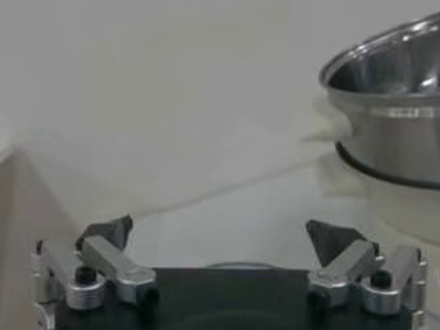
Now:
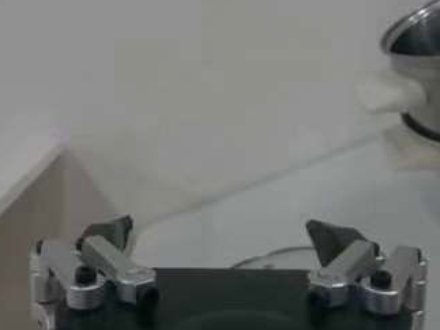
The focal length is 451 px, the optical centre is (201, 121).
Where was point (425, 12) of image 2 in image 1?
[364, 49]
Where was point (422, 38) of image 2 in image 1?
[359, 74]
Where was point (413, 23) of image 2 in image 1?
[352, 58]
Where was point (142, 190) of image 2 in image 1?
[92, 195]
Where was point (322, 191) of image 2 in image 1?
[265, 208]
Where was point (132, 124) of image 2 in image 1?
[87, 130]
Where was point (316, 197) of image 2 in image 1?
[259, 213]
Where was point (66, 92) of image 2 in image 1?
[22, 92]
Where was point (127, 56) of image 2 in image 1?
[86, 62]
